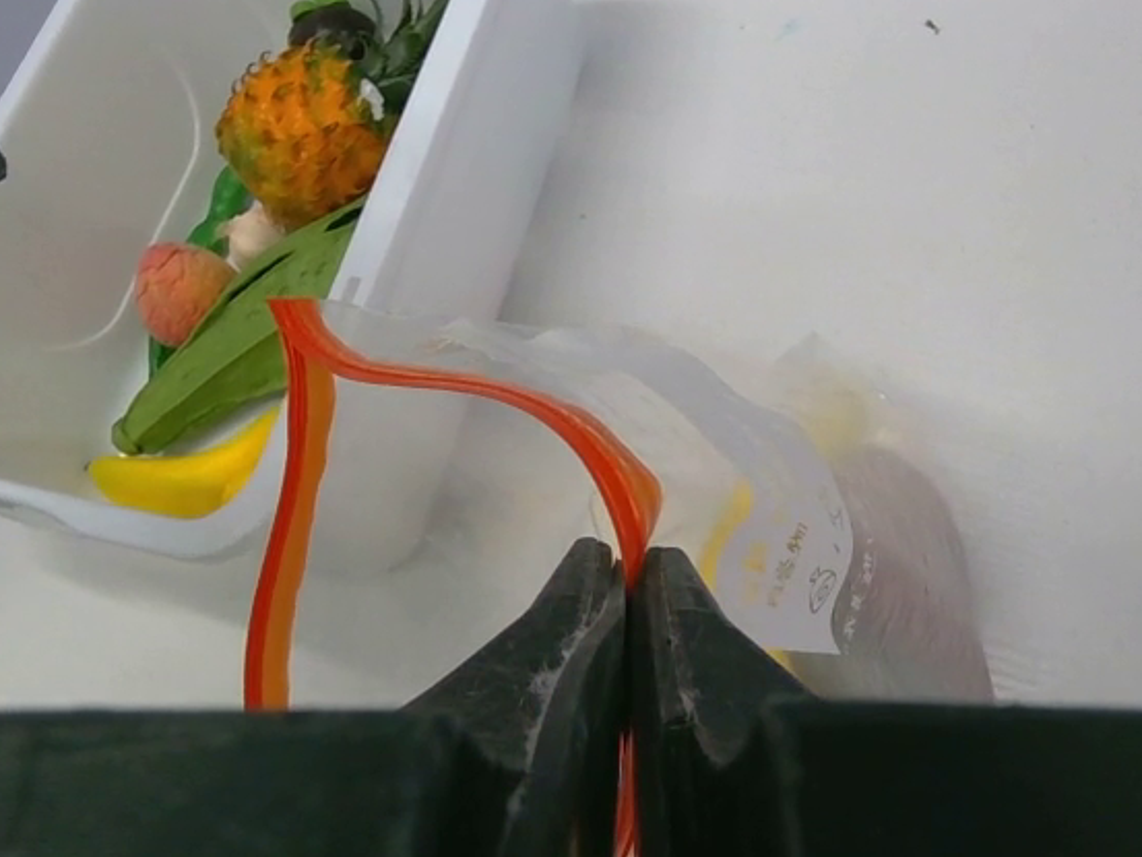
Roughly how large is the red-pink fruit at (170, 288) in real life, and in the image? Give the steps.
Physical span ≈ 5.7 cm
Opposite edges: (145, 323), (200, 248)
Span in pixels = √((200 − 145)² + (323 − 248)²) = 93 px
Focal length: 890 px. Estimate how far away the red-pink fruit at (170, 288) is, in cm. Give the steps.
Distance from the camera = focal length × physical span / span in pixels = 890 × 5.7 / 93 = 54.5 cm
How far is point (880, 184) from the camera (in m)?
0.473
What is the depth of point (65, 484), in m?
0.539
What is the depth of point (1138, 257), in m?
0.414
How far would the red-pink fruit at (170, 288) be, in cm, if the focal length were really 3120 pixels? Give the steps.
Distance from the camera = focal length × physical span / span in pixels = 3120 × 5.7 / 93 = 191.2 cm
